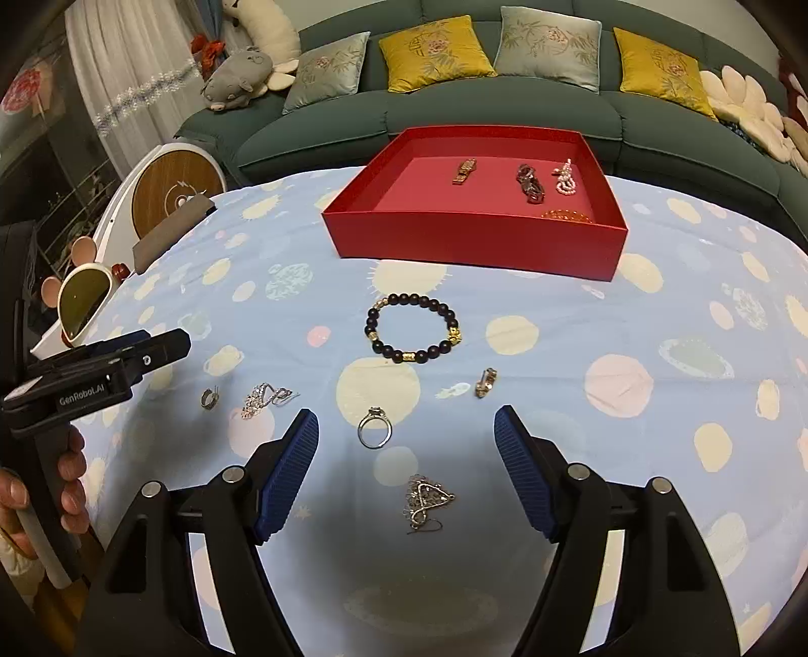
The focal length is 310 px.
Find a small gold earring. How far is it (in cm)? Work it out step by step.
Position in the image: (486, 383)
Opposite edges: (477, 396), (494, 369)
Size in pixels = √((494 - 477)² + (396 - 369)²) = 32 px
Real size ≈ 1.9 cm
Distance from the camera = focal length × real size / size in pixels = 310 × 1.9 / 32 = 18.4 cm
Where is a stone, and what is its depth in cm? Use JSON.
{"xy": [375, 428], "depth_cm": 17.2}
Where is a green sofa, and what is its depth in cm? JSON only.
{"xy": [505, 106], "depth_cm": 66.6}
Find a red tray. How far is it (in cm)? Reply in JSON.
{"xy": [475, 243], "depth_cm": 21.9}
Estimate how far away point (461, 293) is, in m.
0.223
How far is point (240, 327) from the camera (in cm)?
25.5
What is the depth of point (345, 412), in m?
0.183
